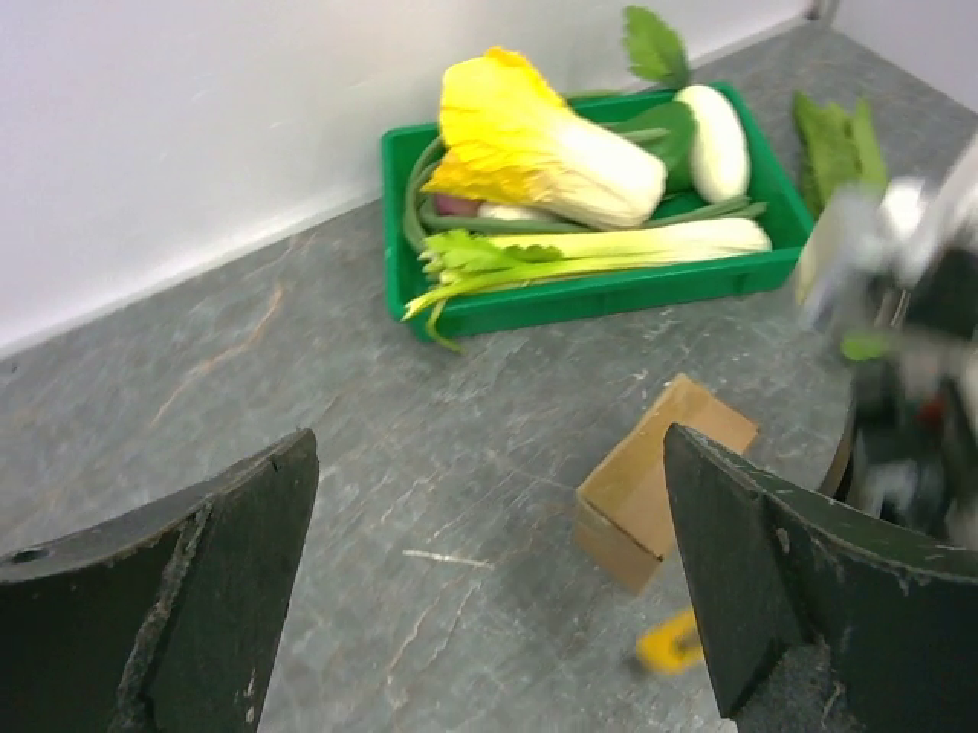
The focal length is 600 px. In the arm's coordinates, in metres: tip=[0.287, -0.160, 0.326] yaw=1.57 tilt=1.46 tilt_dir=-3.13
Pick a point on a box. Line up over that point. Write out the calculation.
Box: pixel (622, 523)
Where the gripper would land: (531, 650)
Gap right in the image ≈ 0.058 m
Gap up in the image ≈ 0.052 m
Image right, in the arm's axes = (cos(yaw), sin(yaw)) = (cos(1.57), sin(1.57)) = (0.001, 1.000)
Image up, in the arm's axes = (-sin(yaw), cos(yaw)) = (-1.000, 0.001)
Move = gap right · image right + gap up · image up = 0.058 · (0.001, 1.000) + 0.052 · (-1.000, 0.001) = (-0.052, 0.058) m
Goal = tip + move = (0.287, -0.160) + (-0.052, 0.058) = (0.235, -0.102) m
Distance to move = √((-0.052)² + 0.058²) = 0.078 m
Lined up before the move (within 0.02 m)? 0.078 ≥ 0.02, so no
